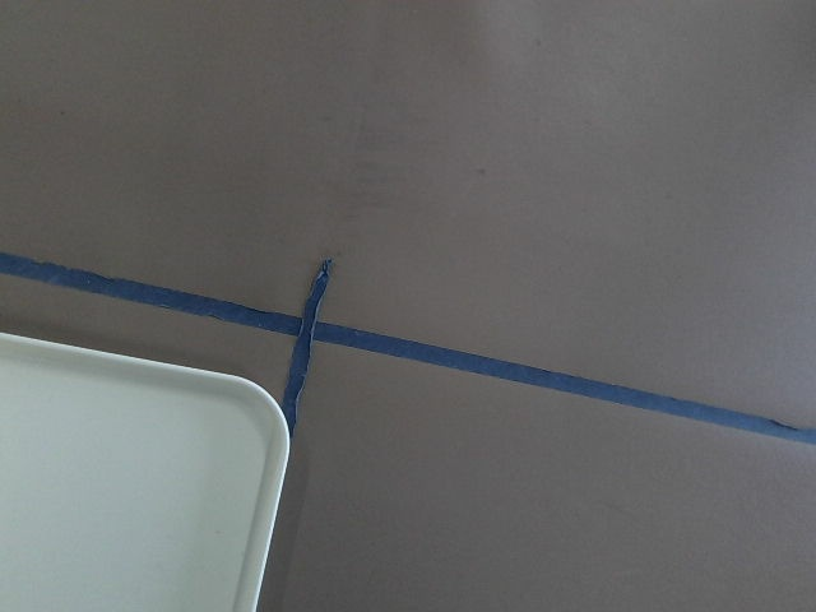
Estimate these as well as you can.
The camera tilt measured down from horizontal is 76 deg.
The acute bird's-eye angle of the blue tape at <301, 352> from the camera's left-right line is 79 deg.
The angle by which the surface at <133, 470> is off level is 1 deg.
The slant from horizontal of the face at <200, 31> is 0 deg.
